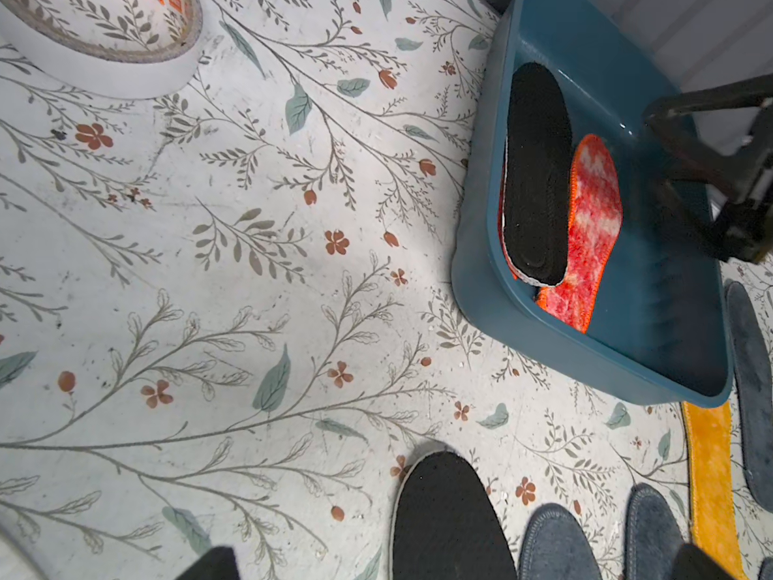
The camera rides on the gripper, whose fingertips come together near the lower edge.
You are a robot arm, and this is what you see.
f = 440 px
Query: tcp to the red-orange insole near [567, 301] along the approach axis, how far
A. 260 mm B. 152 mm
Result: A
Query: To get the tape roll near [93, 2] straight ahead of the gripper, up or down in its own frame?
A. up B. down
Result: A
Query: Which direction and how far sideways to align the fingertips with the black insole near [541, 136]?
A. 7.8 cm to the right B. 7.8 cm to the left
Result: A
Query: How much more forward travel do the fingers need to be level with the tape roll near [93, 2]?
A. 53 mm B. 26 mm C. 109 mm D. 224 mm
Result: D
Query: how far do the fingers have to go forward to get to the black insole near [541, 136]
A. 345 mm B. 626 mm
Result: A
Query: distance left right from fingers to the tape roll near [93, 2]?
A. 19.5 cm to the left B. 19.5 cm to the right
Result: A
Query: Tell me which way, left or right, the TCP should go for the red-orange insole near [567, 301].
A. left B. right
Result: B
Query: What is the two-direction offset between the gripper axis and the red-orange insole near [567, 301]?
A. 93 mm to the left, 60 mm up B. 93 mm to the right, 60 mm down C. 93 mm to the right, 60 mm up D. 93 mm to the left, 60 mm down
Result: B
